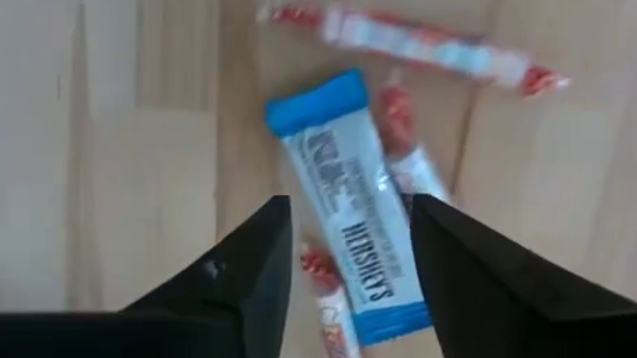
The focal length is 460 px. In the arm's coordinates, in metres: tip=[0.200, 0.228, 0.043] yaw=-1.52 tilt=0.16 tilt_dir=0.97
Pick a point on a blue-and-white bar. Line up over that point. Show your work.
Blue-and-white bar: at (354, 226)
Going straight down, the gripper lands at: (367, 168)
Offset right in the image: about -0.004 m
Offset up in the image: about -0.020 m
Image right, in the arm's axes = (cos(yaw), sin(yaw)) = (cos(-1.52), sin(-1.52)) = (0.051, -0.999)
Image up, in the arm's axes = (-sin(yaw), cos(yaw)) = (0.999, 0.051)
Move = offset right * image right + offset up * image up = -0.004 * (0.051, -0.999) + (-0.020) * (0.999, 0.051) = (-0.020, 0.003) m
Goal = tip + move = (0.200, 0.228) + (-0.020, 0.003) = (0.180, 0.231) m
Length of the move = sqrt((-0.020)^2 + 0.003^2) = 0.02022 m
Already lined up (within 0.02 m)? 0.02022 >= 0.02, so no
